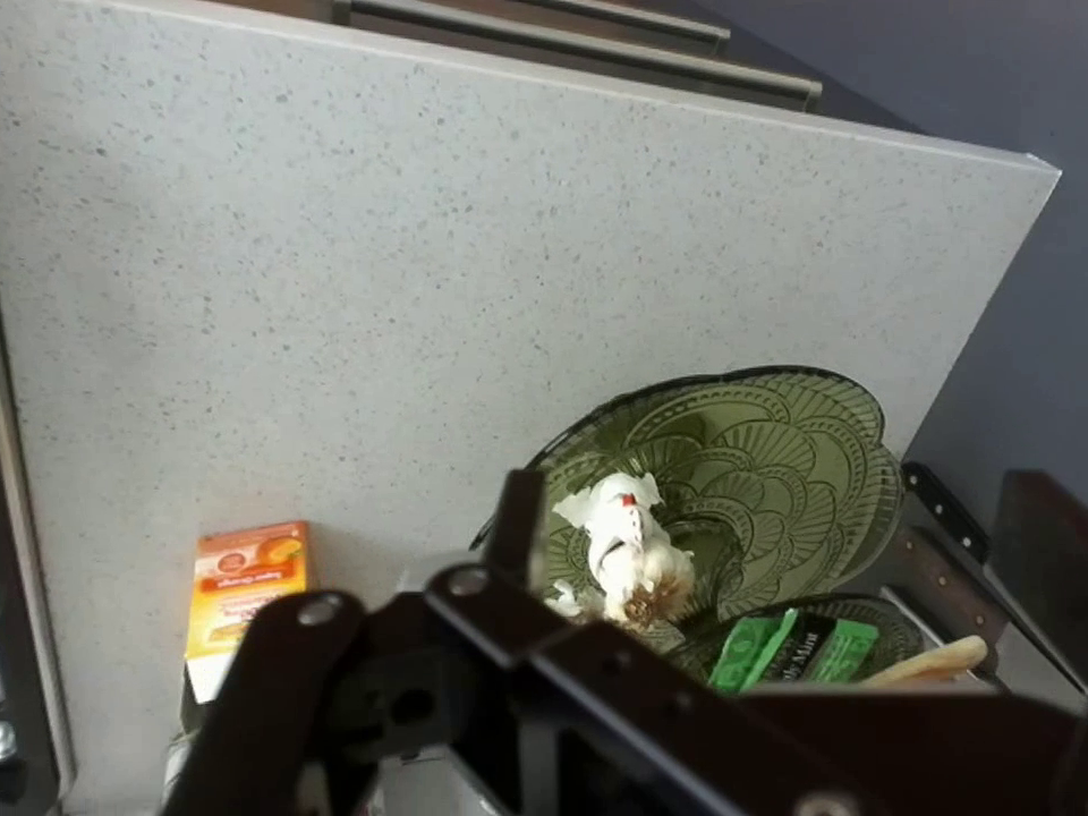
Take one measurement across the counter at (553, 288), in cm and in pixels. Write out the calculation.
True size ~ 68.4 cm
Opposite edges: (20, 403), (1057, 181)
Size in pixels = sqrt((1057 - 20)**2 + (403 - 181)**2) = 1060 px
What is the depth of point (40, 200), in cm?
40.5
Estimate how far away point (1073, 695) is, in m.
0.576
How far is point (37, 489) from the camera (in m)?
0.493
